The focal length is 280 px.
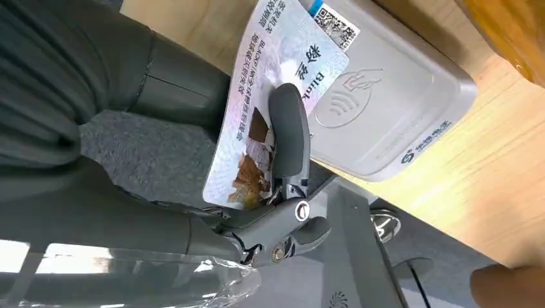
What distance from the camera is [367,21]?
0.140 m

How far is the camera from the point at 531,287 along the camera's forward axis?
0.411m

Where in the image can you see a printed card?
(256, 80)

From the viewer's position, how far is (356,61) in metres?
0.155

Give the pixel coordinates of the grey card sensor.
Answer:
(392, 109)
